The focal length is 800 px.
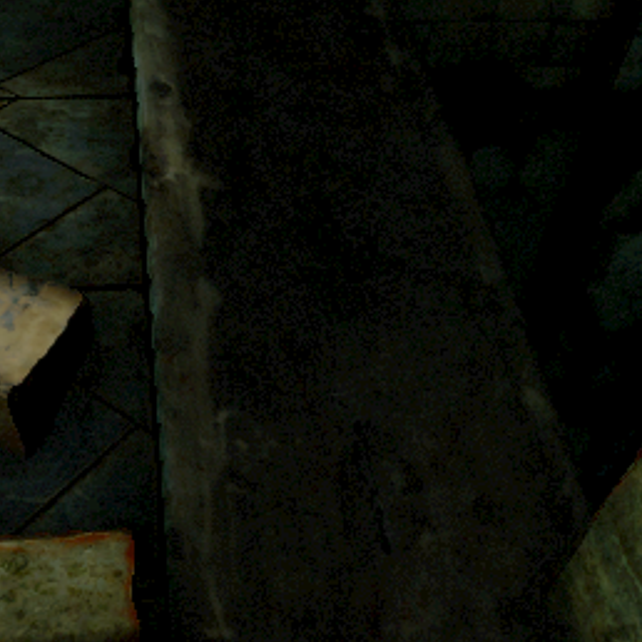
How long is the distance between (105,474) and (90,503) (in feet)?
0.25

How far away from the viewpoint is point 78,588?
132 centimetres

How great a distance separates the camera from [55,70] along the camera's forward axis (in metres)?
2.51

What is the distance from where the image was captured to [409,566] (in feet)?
4.70

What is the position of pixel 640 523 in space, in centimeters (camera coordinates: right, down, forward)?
(43, 28, 119)

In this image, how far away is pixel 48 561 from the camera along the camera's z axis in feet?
4.40

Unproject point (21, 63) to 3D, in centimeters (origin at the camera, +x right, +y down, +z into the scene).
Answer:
(-100, -85, 251)

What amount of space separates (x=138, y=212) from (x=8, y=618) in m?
1.21

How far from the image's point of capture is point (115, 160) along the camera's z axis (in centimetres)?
228

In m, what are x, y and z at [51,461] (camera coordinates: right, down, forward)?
(-0.62, 0.32, 1.71)

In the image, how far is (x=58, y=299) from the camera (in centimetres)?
177

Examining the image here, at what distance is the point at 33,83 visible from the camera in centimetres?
245

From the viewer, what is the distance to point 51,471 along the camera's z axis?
1.70 meters

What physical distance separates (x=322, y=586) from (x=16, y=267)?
45.8 inches

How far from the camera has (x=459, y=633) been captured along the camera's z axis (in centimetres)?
139
